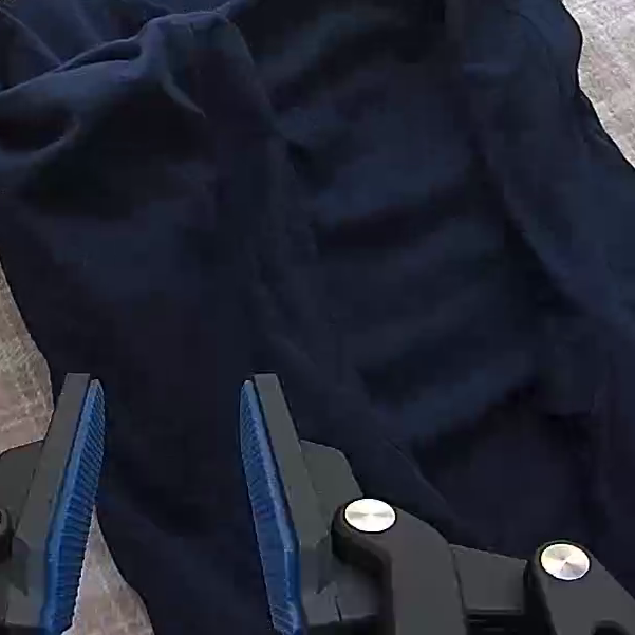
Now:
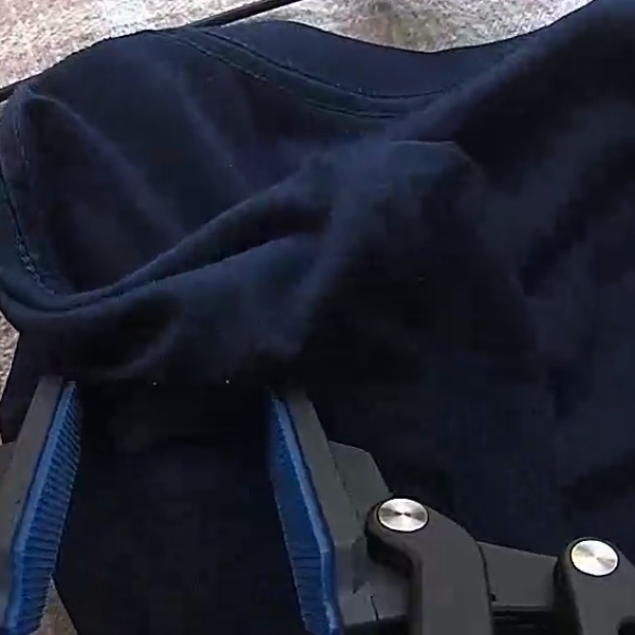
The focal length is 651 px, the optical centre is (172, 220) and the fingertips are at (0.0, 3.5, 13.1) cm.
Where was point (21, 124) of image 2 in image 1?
out of view
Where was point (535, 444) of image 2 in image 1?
[287, 189]
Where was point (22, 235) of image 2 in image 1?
out of view
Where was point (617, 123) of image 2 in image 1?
[353, 16]
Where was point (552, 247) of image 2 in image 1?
[301, 85]
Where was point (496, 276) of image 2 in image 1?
[243, 84]
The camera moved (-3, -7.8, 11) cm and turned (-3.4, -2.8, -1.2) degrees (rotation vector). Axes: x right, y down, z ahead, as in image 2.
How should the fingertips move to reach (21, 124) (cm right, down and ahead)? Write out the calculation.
Match in image 1: out of view, so can't triangulate
Estimated depth ~ 13.6 cm
Right of the camera = (x - centre x) * depth / focal length = (21 - 172) * 13.6 / 651 = -3.2 cm
Down from the camera = (y - centre y) * depth / focal length = (124 - 220) * 13.6 / 651 = -2.0 cm
Offset = (right, down, depth) - fingertips = (-3.2, -2.0, 13.6) - (0.0, 3.5, 13.1) = (-3.2, -5.5, 0.5) cm
Between the fingers? no
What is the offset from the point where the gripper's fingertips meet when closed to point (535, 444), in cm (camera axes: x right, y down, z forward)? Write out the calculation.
Match in image 1: (287, 189)
Lens distortion: too large to triangulate
Estimated depth ~ 12.4 cm
Right of the camera ~ 8.2 cm
Down from the camera ~ 5.0 cm
Offset = (right, down, depth) - fingertips = (8.2, 5.0, 12.4) - (0.0, 3.5, 13.1) = (8.2, 1.5, -0.7) cm
Between the fingers? no
